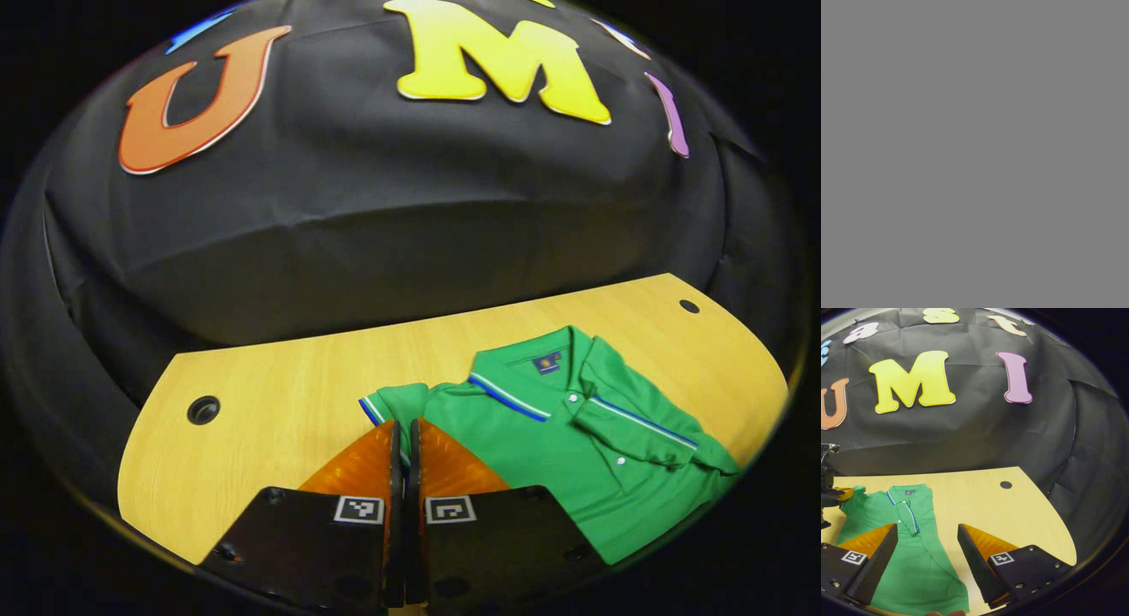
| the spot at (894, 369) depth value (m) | 0.380 |
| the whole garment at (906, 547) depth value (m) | 0.271 |
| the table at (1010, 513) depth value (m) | 0.439 |
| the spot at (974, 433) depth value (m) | 0.594 |
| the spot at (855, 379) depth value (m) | 0.333 |
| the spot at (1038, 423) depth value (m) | 0.622 |
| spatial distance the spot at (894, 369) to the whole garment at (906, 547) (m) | 0.752 |
